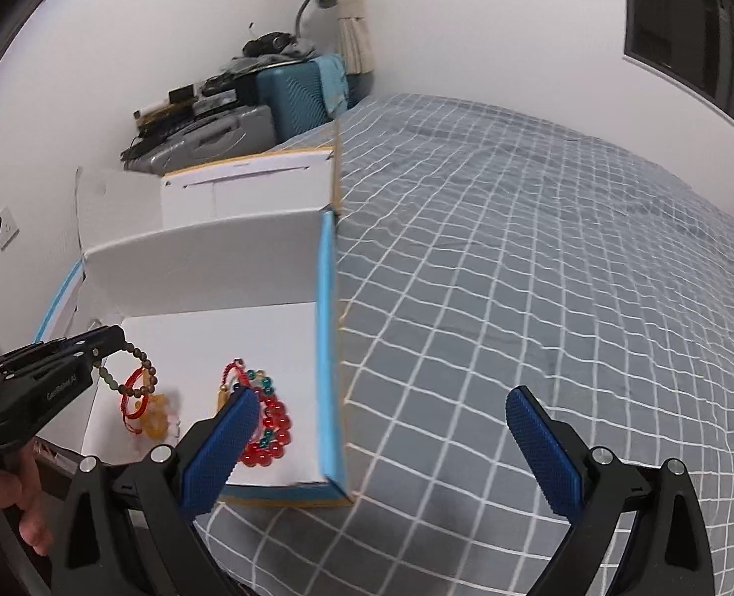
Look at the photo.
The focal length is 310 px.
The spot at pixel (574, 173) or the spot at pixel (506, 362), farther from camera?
the spot at pixel (574, 173)
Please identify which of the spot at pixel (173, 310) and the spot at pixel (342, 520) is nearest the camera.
the spot at pixel (342, 520)
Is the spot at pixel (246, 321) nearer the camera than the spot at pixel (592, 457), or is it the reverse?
the spot at pixel (592, 457)
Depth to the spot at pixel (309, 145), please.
0.759 m
